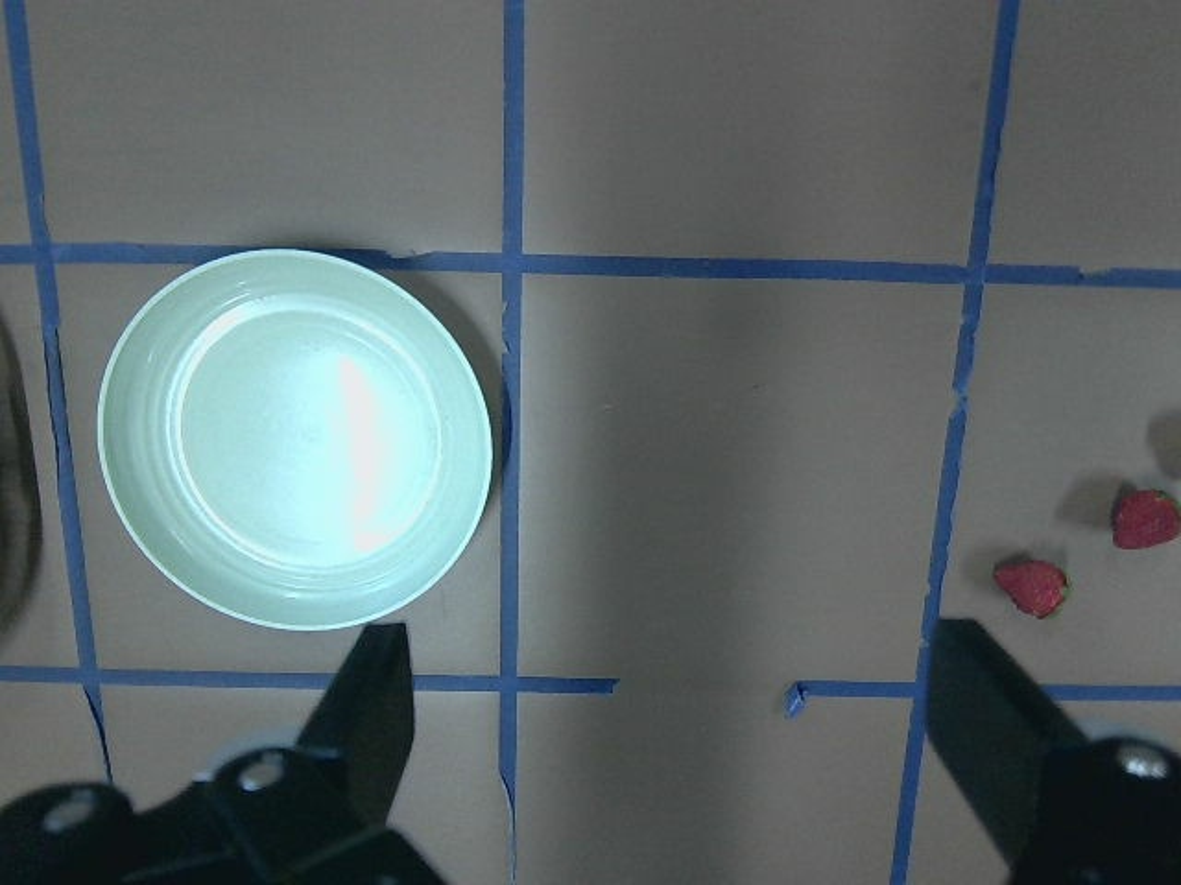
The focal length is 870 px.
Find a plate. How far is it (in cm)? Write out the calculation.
Position in the image: (298, 434)
Edges: (152, 299), (435, 582)
Size in pixels = sqrt((435 - 152)^2 + (582 - 299)^2) = 400 px
Physical size: about 19.5 cm
Distance from the camera = focal length * physical size / size in pixels = 870 * 19.5 / 400 = 42.4 cm
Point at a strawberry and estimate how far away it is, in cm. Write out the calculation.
Position in the image: (1036, 585)
Edges: (1013, 601), (1051, 563)
Size in pixels = sqrt((1051 - 1013)^2 + (601 - 563)^2) = 54 px
Physical size: about 2.8 cm
Distance from the camera = focal length * physical size / size in pixels = 870 * 2.8 / 54 = 45.1 cm
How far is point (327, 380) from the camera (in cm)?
44.3
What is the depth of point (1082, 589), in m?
0.49
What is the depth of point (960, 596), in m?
0.48
